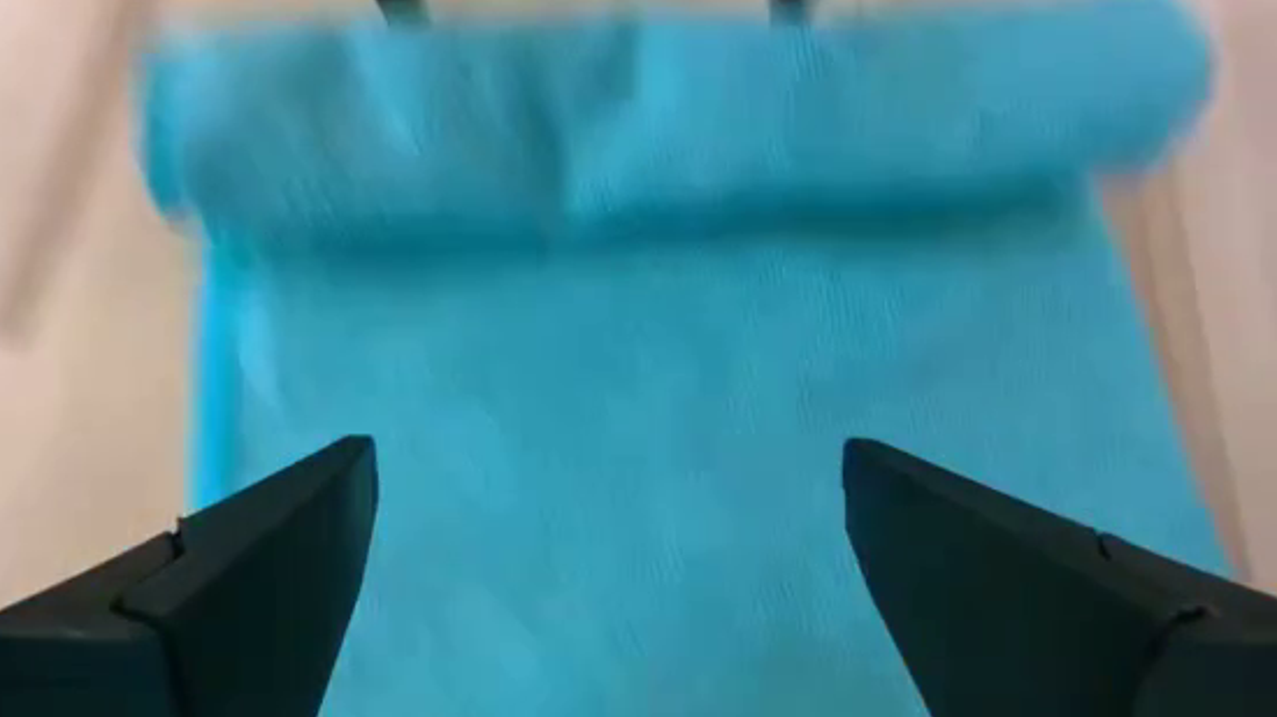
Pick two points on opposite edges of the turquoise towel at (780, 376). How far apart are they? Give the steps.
True size ≈ 19.9 cm
Edge pixels: (200, 405), (1151, 359)
Size in the image = √((1151 − 200)² + (405 − 359)²) = 952 px
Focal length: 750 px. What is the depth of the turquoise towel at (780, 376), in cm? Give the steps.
Distance from the camera = focal length × true size ÷ size in the image = 750 × 19.9 ÷ 952 = 15.7 cm
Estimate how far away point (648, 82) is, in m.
0.151
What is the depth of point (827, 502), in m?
0.148
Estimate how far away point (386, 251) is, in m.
0.160
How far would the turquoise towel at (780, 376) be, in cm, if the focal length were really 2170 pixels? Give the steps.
Distance from the camera = focal length × true size ÷ size in the image = 2170 × 19.9 ÷ 952 = 45.4 cm
